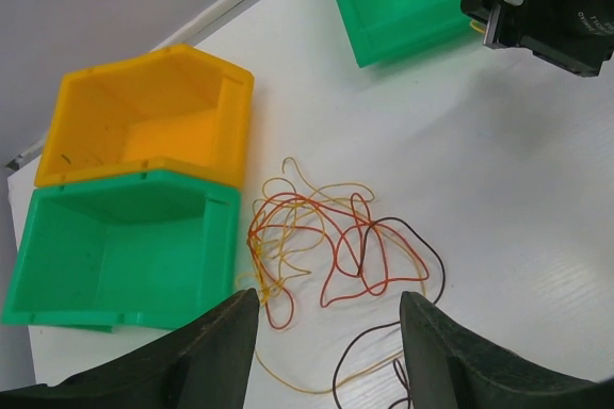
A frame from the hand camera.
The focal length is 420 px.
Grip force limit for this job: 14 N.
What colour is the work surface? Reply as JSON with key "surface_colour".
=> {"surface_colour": "white"}
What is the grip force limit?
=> The grip force limit is 14 N.
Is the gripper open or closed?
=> The gripper is open.
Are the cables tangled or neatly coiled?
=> The cables are loosely tangled.
What's the as-the-crow-flies distance from the orange bin near (x=140, y=108) to the green bin near (x=107, y=247), in centimeters? Just the number.
=> 14.8
